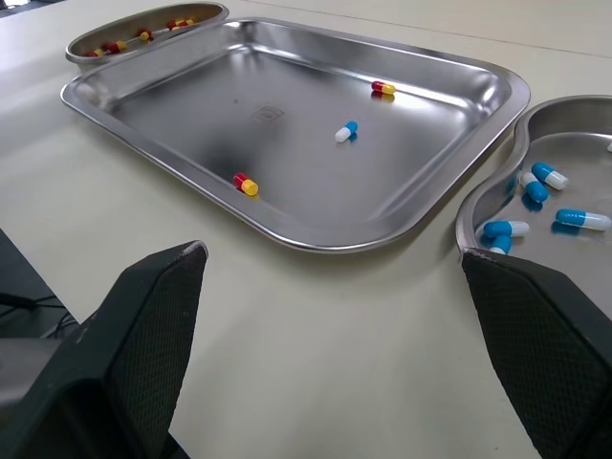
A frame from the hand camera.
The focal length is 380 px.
1. Compute the norm of the vector from the tray at <288, 115> to point <192, 211>. (Unit: centimeters)
11.2 centimeters.
2. Compute the norm of the vector from point <604, 136> to point <170, 352>. (Unit: centimeters)
26.2 centimeters.
3. Compute the norm of the vector from point <154, 333> to point <549, 159>. (Unit: centimeters)
22.6 centimeters.
4. Compute the norm of the vector from point <385, 338> to point <563, 137>. (Unit: centimeters)
17.5 centimeters.
5. Which is closest to the camera between point <385, 338> and the tray at <288, 115>?
Point <385, 338>.
6. Does the camera see point <170, 352> from a shorter distance than point <549, 159>?
Yes.
7. From this vantage point, how far off is point <563, 137>, in centimeters?
22.1 centimeters.
8. What's the depth of point <154, 333> in this frame, in centimeters?
6.8 centimeters.
